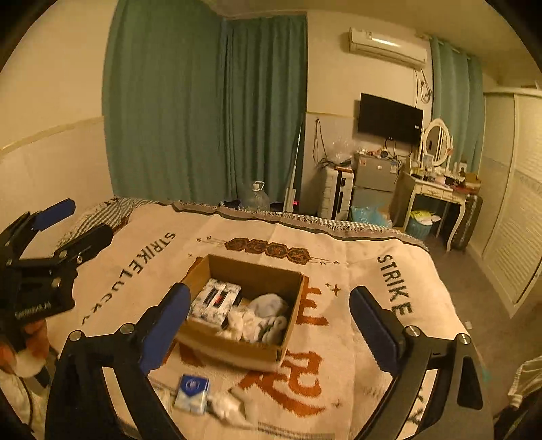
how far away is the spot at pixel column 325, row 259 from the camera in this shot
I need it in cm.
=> 58.5 cm
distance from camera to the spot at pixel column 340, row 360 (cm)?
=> 32.2 cm
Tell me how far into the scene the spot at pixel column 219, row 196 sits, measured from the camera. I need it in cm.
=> 231.7 cm
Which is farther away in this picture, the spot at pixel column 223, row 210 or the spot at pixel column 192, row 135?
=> the spot at pixel column 192, row 135
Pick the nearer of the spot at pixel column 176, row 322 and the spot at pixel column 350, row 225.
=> the spot at pixel column 176, row 322
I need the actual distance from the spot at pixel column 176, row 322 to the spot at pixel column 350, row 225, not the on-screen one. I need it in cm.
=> 75.2 cm
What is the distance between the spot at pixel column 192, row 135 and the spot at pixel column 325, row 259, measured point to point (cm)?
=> 160.0 cm
